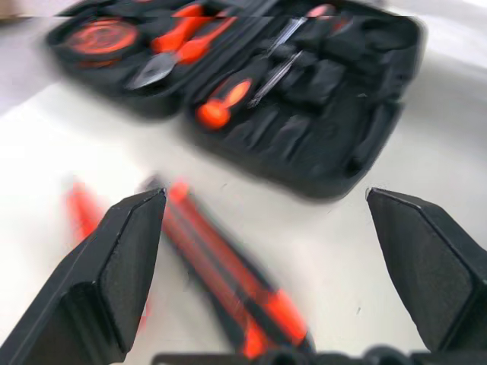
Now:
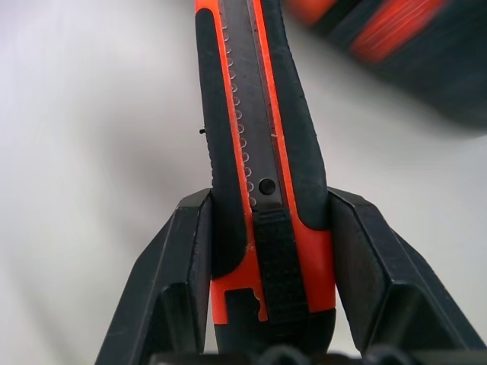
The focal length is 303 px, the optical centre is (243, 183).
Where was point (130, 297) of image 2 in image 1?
on the gripper
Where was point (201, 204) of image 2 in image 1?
on the gripper
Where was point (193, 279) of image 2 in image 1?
on the gripper
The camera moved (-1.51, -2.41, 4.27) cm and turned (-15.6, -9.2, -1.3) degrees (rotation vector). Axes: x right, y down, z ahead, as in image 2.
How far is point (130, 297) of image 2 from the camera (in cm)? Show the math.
In image 1: it moves with the camera, so can't triangulate
Depth by eye: about 5.9 cm
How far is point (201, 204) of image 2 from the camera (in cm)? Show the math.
In image 1: it moves with the camera, so can't triangulate
Depth by eye: about 8.1 cm
